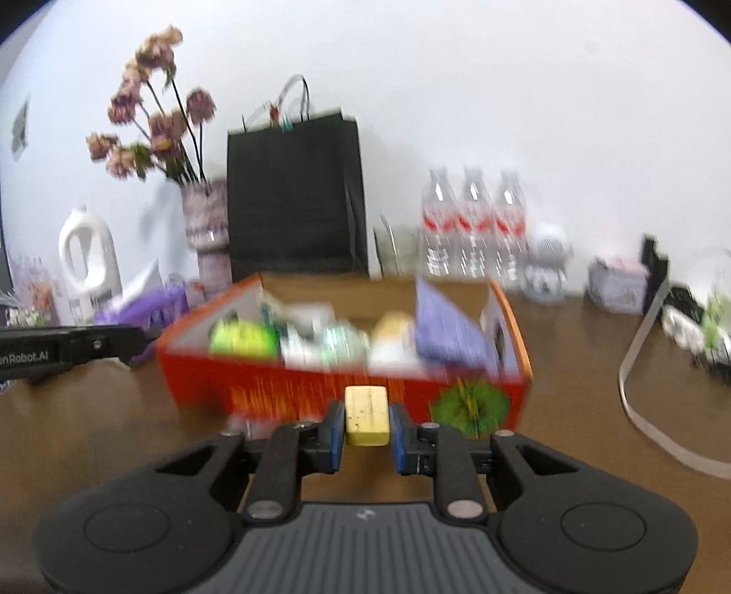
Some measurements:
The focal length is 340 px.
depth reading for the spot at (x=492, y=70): 459mm
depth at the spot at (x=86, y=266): 461mm
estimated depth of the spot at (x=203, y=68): 587mm
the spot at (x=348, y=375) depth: 241mm
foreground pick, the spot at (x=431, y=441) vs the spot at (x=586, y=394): The spot at (x=431, y=441)
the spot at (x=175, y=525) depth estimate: 46mm
